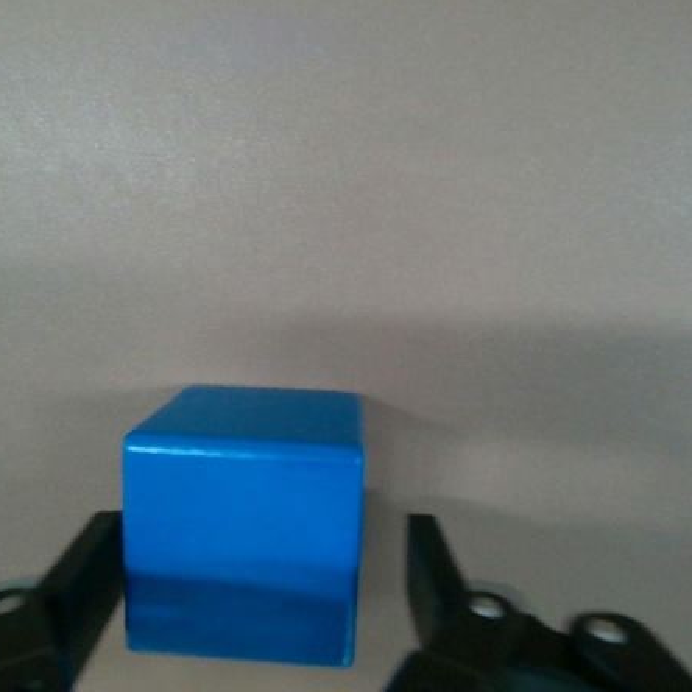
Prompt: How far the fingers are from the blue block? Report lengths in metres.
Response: 0.049 m

